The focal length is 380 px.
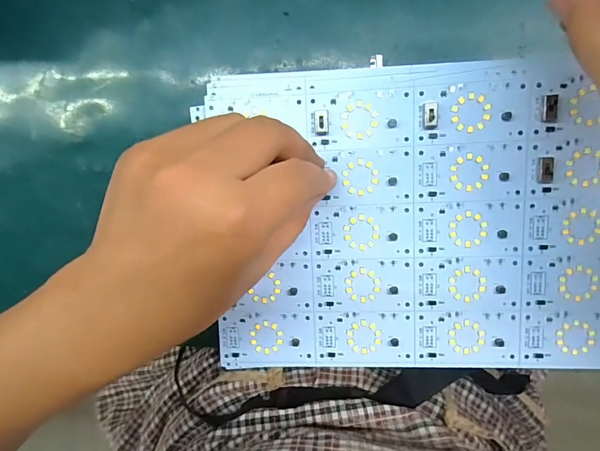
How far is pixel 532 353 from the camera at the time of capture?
216 mm

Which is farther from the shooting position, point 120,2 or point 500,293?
point 120,2

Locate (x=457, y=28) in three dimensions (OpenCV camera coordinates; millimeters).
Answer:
(106, -132, 255)

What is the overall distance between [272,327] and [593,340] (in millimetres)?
186

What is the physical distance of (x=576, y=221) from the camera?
205 millimetres

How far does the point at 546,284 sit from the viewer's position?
21.2cm

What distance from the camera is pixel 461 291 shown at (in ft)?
0.715

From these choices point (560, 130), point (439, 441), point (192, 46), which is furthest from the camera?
point (192, 46)

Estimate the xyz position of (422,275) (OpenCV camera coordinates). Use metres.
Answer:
(0.072, 0.030, 0.220)

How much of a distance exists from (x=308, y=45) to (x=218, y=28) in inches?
2.63

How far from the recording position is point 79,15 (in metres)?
0.287

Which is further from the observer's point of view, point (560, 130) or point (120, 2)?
point (120, 2)

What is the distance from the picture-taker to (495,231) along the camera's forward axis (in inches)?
8.33

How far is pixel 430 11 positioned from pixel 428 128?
0.350 feet

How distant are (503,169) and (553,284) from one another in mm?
72

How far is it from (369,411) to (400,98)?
0.202 metres

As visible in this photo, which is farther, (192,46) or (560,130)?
(192,46)

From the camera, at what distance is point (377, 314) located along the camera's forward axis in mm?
225

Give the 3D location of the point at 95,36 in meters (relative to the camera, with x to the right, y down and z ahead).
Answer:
(-0.154, -0.143, 0.287)

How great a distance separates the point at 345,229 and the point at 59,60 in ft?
0.844

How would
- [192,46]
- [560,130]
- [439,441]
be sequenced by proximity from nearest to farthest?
1. [560,130]
2. [439,441]
3. [192,46]

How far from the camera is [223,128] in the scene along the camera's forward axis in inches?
6.19

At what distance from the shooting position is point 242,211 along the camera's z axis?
135mm
